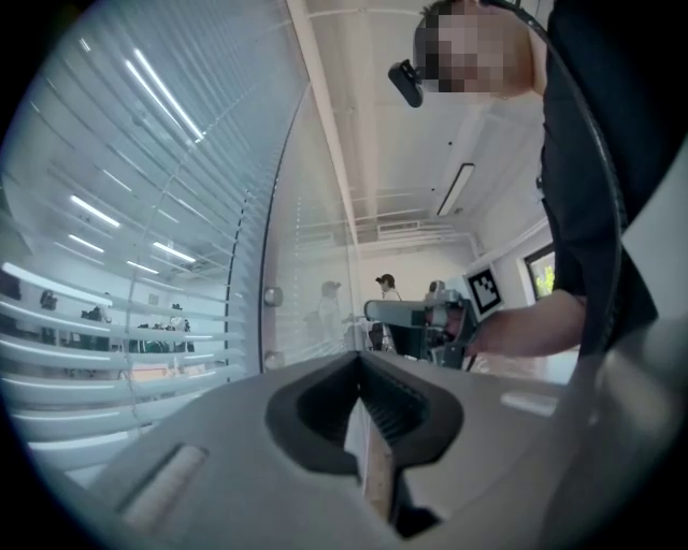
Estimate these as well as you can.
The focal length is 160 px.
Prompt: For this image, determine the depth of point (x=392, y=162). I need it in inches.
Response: 87.1

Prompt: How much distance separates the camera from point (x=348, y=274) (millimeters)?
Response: 1332

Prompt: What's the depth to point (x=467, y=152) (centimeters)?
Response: 183.0

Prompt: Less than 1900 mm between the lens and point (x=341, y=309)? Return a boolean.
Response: true

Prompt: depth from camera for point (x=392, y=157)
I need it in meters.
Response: 2.119

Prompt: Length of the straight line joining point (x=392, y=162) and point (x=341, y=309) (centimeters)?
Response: 245.3

